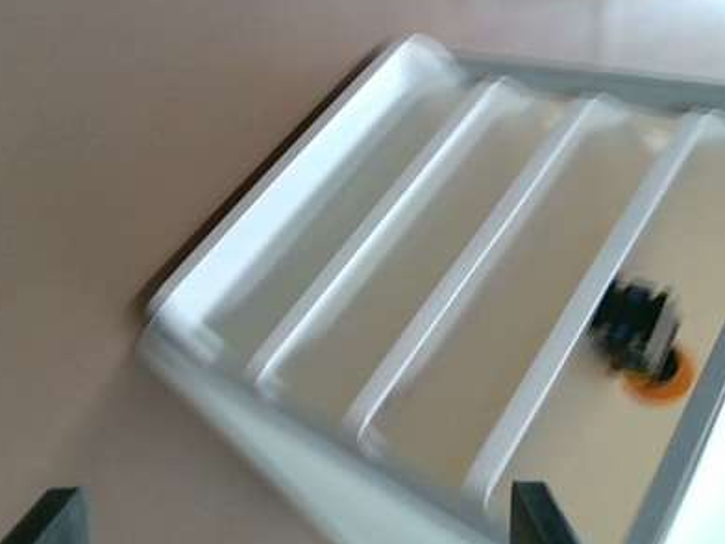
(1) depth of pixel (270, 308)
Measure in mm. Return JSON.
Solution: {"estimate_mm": 427}
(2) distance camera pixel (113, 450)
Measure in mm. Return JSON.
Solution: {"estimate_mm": 422}
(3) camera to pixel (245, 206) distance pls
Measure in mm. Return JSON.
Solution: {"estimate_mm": 422}
